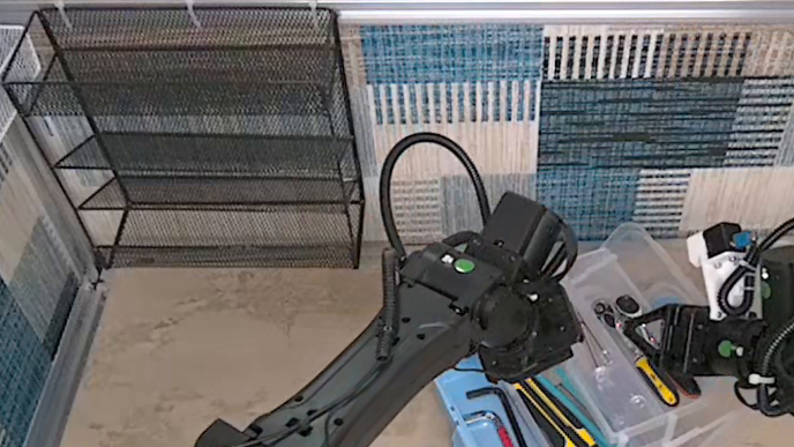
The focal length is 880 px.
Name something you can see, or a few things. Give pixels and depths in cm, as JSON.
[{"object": "black wire mesh shelf", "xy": [185, 138], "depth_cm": 112.6}]
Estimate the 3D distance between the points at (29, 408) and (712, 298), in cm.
85.7
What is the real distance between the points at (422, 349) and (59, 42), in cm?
63.2
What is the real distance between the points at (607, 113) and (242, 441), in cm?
73.4
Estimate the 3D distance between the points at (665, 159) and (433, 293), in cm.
62.6
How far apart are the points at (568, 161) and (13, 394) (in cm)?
76.3
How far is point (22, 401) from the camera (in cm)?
109.7
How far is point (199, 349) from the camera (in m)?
1.148
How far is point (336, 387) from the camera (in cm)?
59.5
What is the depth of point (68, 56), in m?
0.979
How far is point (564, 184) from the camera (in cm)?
120.3
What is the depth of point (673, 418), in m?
0.873
